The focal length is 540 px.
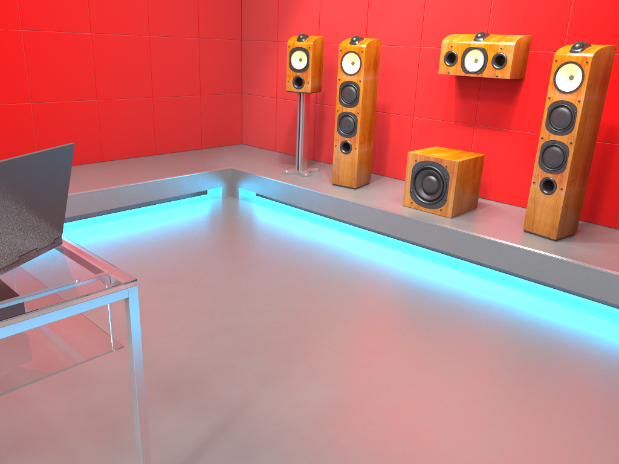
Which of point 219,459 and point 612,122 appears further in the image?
point 612,122

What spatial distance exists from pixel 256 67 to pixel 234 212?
1.74 m

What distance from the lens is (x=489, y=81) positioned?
3.59 metres

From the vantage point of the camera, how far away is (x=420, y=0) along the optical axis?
3.81m

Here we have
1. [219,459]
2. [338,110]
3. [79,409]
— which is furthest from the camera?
[338,110]

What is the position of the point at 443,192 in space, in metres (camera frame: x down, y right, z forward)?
(-0.24, 0.83, 3.30)

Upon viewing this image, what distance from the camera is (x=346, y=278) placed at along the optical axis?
3.01 meters

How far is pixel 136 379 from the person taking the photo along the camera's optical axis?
1.34 meters

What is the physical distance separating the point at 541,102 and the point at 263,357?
7.98 ft

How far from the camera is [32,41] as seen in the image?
3.83m

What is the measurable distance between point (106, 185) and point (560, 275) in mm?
2935

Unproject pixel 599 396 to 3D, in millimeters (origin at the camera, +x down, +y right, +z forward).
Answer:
(632, 1114, 2056)

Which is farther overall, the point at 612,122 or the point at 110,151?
the point at 110,151

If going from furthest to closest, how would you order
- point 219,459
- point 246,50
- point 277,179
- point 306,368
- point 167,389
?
point 246,50, point 277,179, point 306,368, point 167,389, point 219,459

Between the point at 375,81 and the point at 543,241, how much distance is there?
5.31 feet

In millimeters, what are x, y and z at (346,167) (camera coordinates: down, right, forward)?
(-472, 266, 3895)

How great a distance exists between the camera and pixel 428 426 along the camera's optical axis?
185 centimetres

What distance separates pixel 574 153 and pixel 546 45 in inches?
34.5

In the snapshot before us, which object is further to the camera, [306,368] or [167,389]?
[306,368]

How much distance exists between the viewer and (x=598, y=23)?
121 inches

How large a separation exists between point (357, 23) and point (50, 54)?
2320mm

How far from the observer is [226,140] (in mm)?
5325

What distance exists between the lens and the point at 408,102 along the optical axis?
4.05 metres
